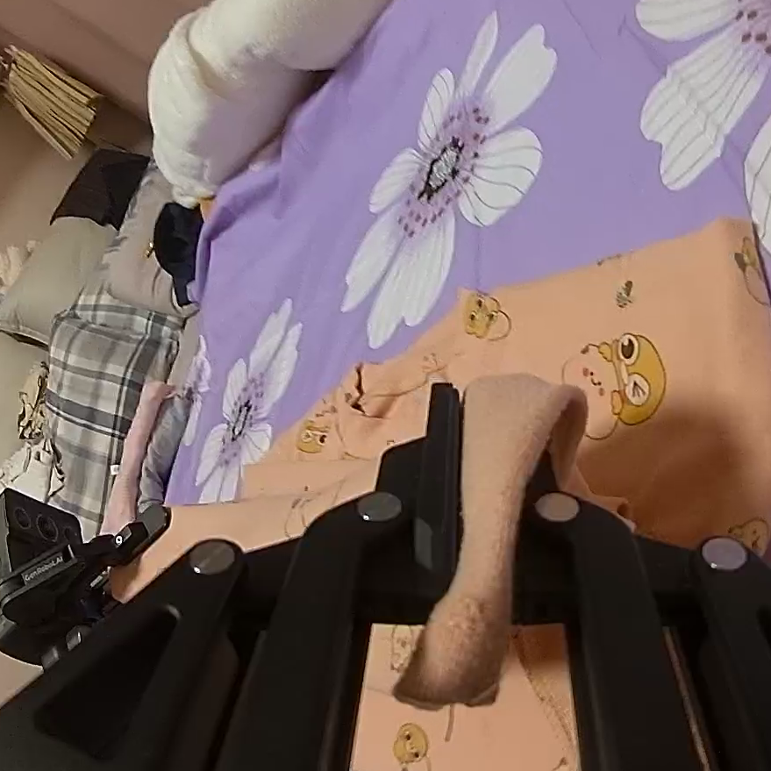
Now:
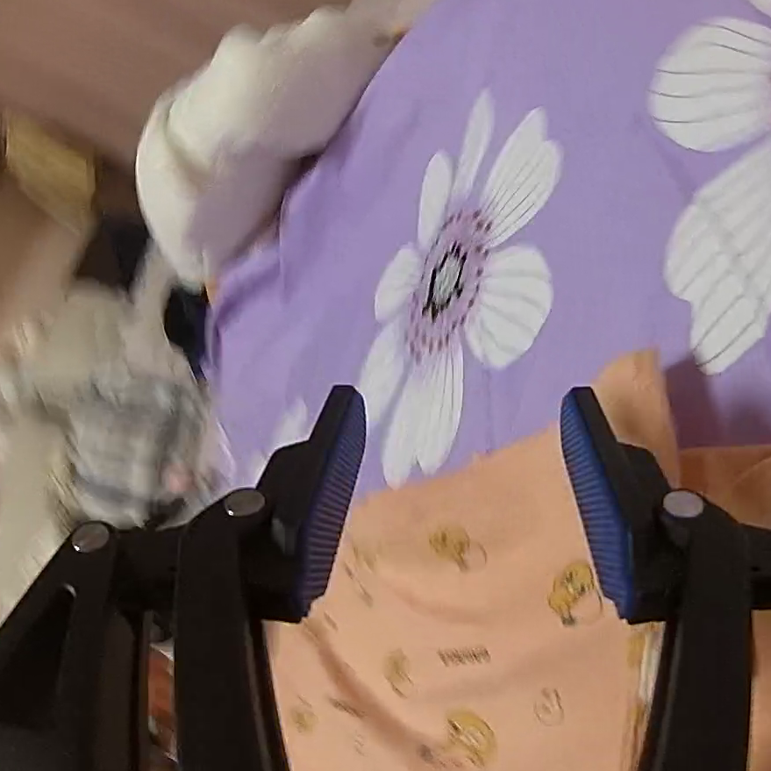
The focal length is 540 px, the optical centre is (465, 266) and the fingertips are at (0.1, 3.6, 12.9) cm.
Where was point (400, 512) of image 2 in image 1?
[380, 367]
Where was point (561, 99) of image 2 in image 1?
[560, 15]
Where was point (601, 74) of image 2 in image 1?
out of view
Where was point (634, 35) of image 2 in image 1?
out of view
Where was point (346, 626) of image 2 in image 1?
[322, 482]
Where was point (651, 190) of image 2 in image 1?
[632, 71]
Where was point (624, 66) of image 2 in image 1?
out of view
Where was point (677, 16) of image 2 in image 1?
out of view
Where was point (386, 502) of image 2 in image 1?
[367, 363]
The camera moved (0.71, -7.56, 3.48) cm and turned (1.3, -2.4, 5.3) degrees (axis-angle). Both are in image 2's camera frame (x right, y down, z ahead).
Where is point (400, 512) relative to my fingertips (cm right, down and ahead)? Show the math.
In image 1: (380, 367)
Lens distortion: too large to triangulate
Depth ≈ 28.5 cm
Right of the camera ≈ -3.7 cm
Down from the camera ≈ 14.1 cm
Offset = (right, down, depth) - fingertips = (-3.7, 14.1, 28.5) - (0.1, 3.6, 12.9) = (-3.8, 10.5, 15.6) cm
Between the fingers? no
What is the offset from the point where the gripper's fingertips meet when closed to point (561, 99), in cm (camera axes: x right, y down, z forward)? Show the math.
In image 1: (560, 15)
Lens distortion: too large to triangulate
Depth ≈ 32.7 cm
Right of the camera ≈ 6.1 cm
Down from the camera ≈ -10.5 cm
Offset = (right, down, depth) - fingertips = (6.1, -10.5, 32.7) - (0.1, 3.6, 12.9) = (6.0, -14.1, 19.8) cm
Between the fingers? no
